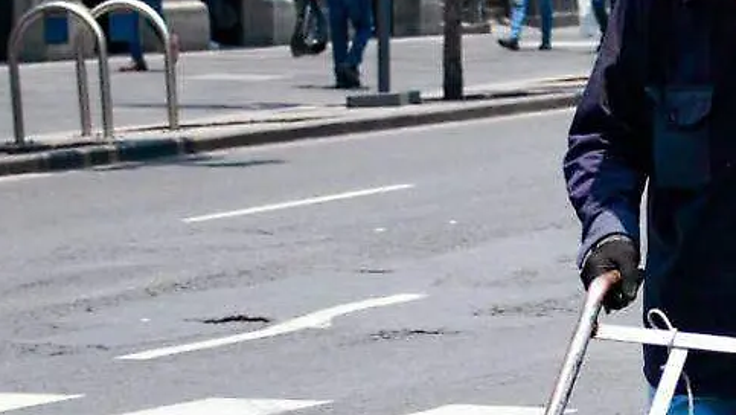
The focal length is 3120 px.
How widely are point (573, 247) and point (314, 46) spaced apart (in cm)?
1811

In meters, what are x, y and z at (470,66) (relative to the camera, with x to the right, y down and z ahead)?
(1.04, -1.44, 31.79)

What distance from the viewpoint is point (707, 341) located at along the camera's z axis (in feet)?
16.6

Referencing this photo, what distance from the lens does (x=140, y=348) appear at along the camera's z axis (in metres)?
12.5

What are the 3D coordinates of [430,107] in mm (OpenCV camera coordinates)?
(510, -814, 25465)

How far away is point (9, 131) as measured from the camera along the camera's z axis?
78.1ft

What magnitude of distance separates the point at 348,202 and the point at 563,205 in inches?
53.4

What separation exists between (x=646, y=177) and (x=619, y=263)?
47cm

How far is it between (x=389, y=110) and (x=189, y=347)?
41.2 feet

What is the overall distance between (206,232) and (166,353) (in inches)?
175

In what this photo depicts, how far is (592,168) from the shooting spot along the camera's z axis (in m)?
5.60

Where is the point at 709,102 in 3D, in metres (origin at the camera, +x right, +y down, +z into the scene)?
(0.60, -0.18, 5.49)

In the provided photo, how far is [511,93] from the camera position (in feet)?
88.7

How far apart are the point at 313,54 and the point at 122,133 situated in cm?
1107

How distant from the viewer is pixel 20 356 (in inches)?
488

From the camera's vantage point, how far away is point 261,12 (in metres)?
36.4

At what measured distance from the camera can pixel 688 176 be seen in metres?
5.52

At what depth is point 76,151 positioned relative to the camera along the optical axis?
21.3 m
